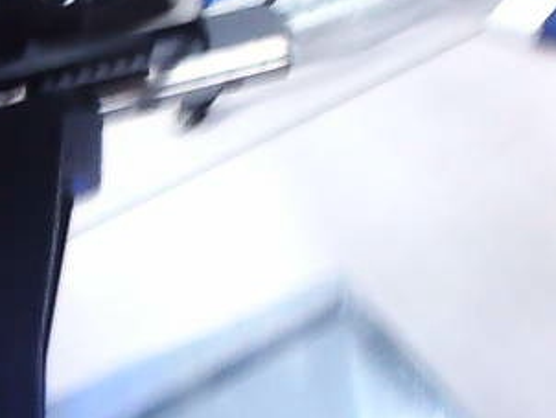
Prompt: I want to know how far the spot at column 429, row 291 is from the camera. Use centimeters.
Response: around 46.0 cm

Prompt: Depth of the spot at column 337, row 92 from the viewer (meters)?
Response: around 0.601 m

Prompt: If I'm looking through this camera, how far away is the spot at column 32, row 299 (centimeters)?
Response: around 15.4 cm

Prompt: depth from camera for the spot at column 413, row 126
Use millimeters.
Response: around 561 mm

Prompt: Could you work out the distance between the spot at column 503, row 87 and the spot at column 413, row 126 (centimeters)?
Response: around 7.1 cm

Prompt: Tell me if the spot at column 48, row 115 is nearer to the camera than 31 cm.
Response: yes

